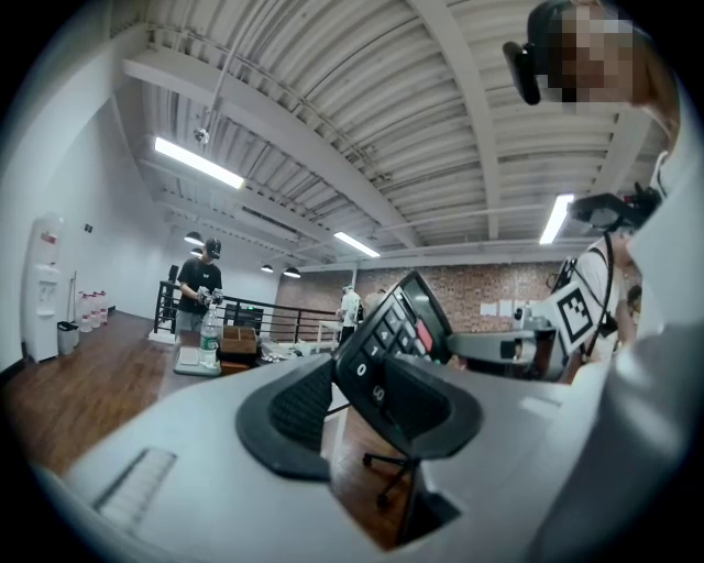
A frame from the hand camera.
Query: Camera-to-surface at <286, 228> range, in m?
Result: 3.72 meters
Query: Tell me the distance from the viewpoint to the calculator at <405, 322>. Answer in m.
Result: 0.13 meters
Query: Range to the surface at <491, 260>, in m?
Result: 2.78 meters
Query: distance between the surface at <448, 353> and the calculator at <405, 322>, in m?
Result: 0.09 meters
Query: How far off is the surface at <388, 285> from whoever took this picture, in m?
Result: 4.29 meters
Query: Could you check if the surface at <474, 175> is closer to the camera than 0.7 meters?
Result: no
Query: The surface at <448, 353> or the surface at <428, 271>: which one is farther away from the camera?
Result: the surface at <428, 271>
